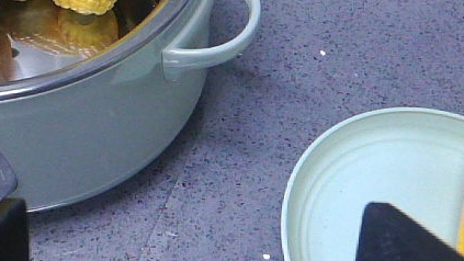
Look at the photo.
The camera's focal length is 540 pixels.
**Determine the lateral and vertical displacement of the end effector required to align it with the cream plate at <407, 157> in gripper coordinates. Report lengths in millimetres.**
Right: 145 mm, down: 97 mm.

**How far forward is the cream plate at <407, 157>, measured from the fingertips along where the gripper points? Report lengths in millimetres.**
232 mm.

